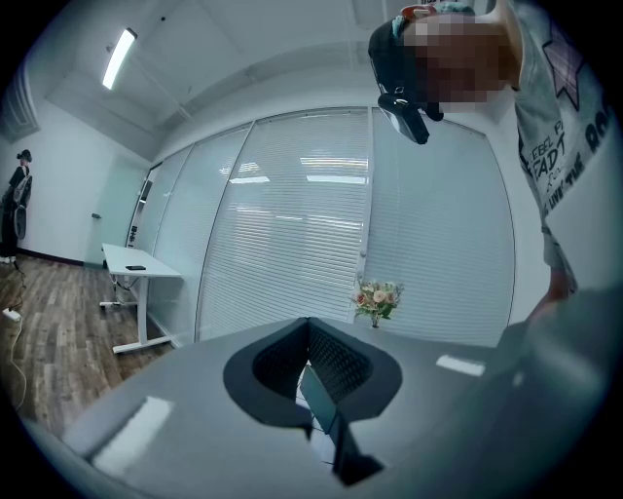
Depth estimate for the spot at pixel (278,305), please.
Options: 175.9cm | 80.2cm
80.2cm
Say which is nearer to the lens: the spot at pixel (426,282) or the spot at pixel (361,303).
Options: the spot at pixel (361,303) | the spot at pixel (426,282)
the spot at pixel (361,303)
How far away does the spot at pixel (298,137) sit from the point where this was shot?
Options: 224.1cm | 67.4cm | 150.1cm | 100.6cm
100.6cm
How far back from the lens is the spot at pixel (371,310)?
Options: 99.1cm | 215.9cm | 470.5cm | 45.5cm
45.5cm
Let me know the depth of the spot at pixel (326,191).
Options: 85.2cm | 53.5cm
85.2cm
